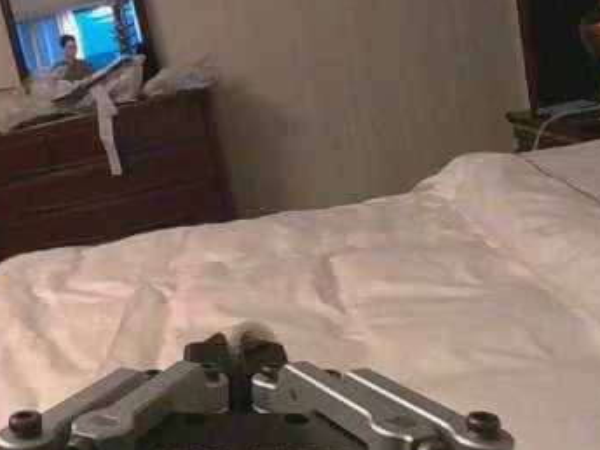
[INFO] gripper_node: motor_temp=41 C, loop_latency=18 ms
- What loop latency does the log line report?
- The log line reports a loop latency of 18 ms.
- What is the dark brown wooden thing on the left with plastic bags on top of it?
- It is a dresser with drawers.
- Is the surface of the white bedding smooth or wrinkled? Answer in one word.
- Wrinkled
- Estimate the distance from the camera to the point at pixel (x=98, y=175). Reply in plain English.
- It's about 3.04m away.
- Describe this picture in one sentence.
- A robot gripper is held over a bed with rumpled white bedding, in a bedroom with dark wooden furniture and a mirror.
